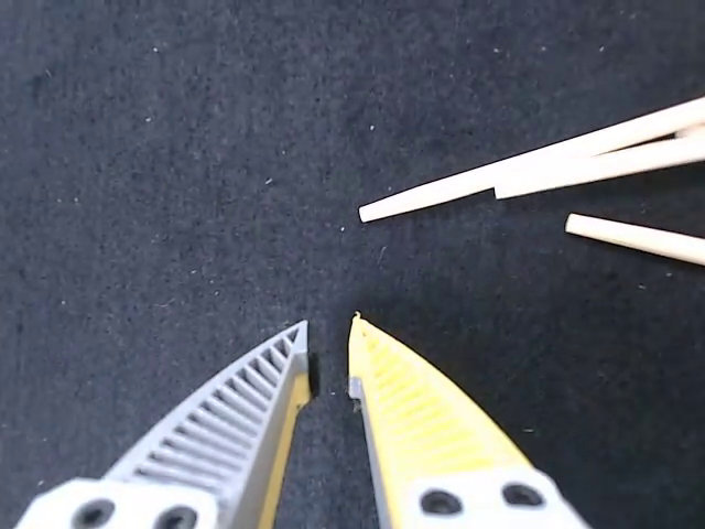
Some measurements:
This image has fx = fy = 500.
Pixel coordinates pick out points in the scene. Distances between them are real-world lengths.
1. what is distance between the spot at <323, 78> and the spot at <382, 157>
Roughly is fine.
That's roughly 27 millimetres.
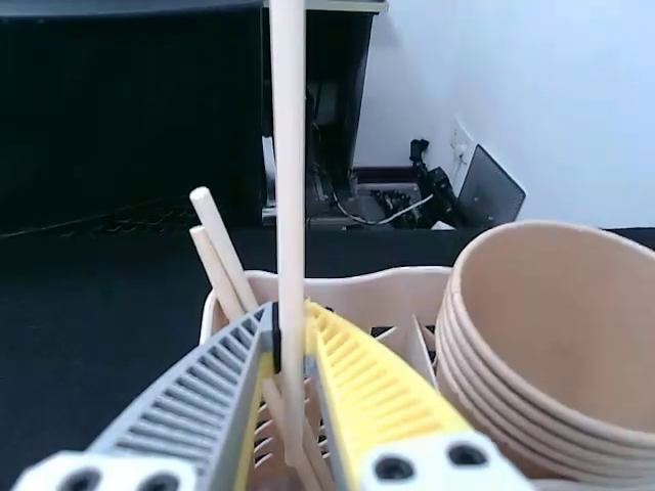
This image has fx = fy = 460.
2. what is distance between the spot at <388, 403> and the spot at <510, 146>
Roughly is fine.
That's roughly 1216 millimetres.
